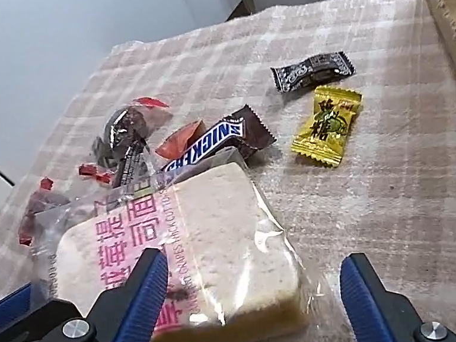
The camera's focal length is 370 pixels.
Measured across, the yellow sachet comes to 2.3 cm.
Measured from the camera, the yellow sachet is 18.5 cm away.
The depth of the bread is 12.6 cm.
